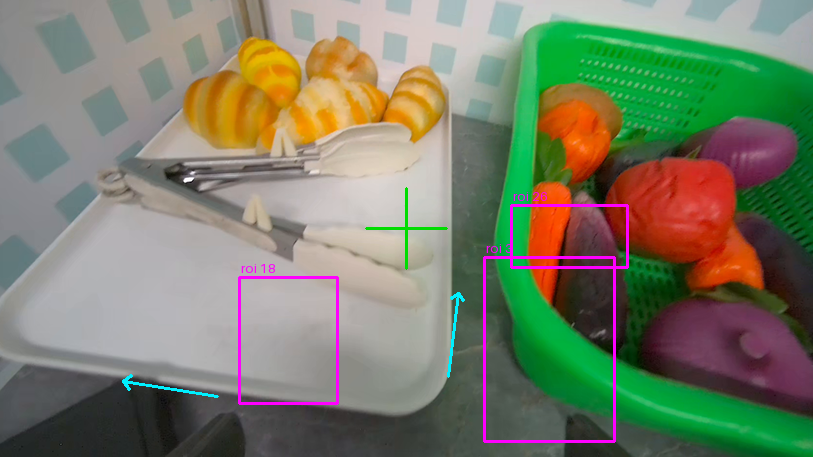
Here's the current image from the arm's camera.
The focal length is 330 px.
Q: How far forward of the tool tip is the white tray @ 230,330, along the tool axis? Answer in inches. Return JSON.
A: {"answer_in": 4.0}
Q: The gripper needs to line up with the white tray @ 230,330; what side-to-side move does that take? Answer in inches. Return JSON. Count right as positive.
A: {"right_in": -4.1}
